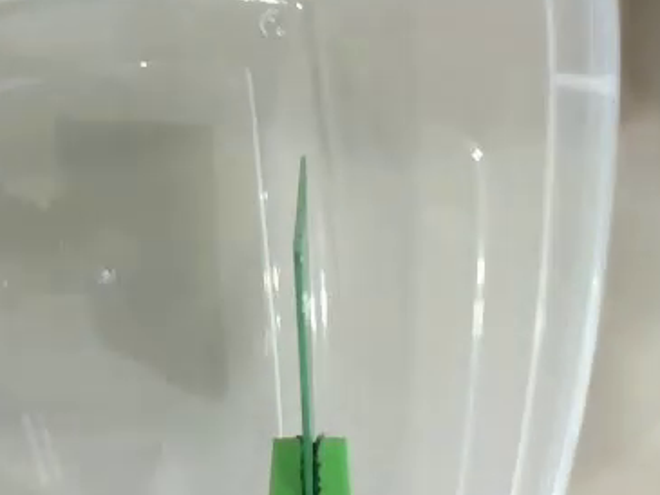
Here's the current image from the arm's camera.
Estimate the distance that separates pixel (147,71) and the PCB near (306,306). In centimetres, please. Reply in plain English.
I get 10.1 centimetres.
which of the PCB near (306,306) and pixel (147,71) does the camera see from farther away
Reply in plain English.
The PCB near (306,306).
Find the depth of pixel (158,73). In centimetres, please. Reply in plain English.
Maybe 18.7 centimetres.
Pixel (188,270) — depth (centimetres)? Reply in plain English.
21.0 centimetres from the camera.
Camera distance of pixel (487,134) (centimetres)? Reply in plain English.
27.4 centimetres from the camera.
between pixel (216,280) and pixel (646,174) which is further from camera
Reply in plain English.
Pixel (646,174), by depth.
